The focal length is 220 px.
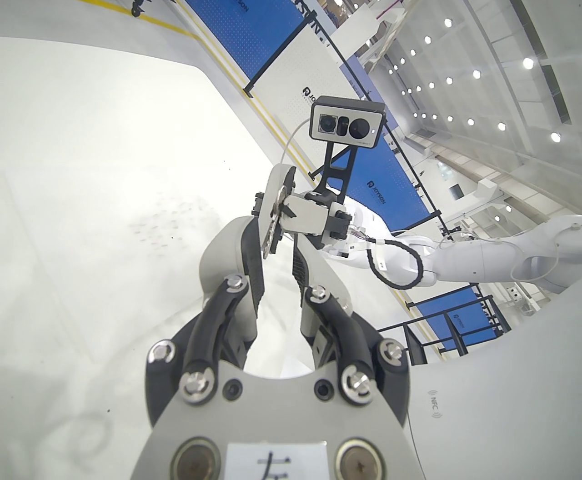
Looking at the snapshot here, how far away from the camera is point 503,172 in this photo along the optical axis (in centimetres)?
456.1

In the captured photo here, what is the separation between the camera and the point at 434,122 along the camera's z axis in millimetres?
5888

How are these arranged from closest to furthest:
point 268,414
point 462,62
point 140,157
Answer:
point 268,414
point 140,157
point 462,62

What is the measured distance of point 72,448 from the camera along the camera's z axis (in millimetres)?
142

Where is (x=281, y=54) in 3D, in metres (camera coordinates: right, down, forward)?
(-0.014, -2.086, 2.364)

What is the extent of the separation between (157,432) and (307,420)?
1.50 inches

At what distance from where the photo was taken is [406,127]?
6.119 m

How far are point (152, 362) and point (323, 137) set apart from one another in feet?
0.717

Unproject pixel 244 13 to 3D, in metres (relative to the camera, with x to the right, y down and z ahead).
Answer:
(-0.417, -2.474, 2.215)

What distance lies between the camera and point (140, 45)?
1.468 meters

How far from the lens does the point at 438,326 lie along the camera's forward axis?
3318 millimetres

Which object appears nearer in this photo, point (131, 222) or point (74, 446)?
point (74, 446)

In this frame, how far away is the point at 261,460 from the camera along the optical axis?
4.8 cm

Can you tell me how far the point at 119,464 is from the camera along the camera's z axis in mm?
159

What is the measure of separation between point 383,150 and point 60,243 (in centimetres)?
296.2

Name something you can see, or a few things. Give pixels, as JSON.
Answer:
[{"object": "flat silver key", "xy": [273, 226]}]

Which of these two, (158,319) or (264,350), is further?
(264,350)

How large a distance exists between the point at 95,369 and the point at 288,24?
3.155 m
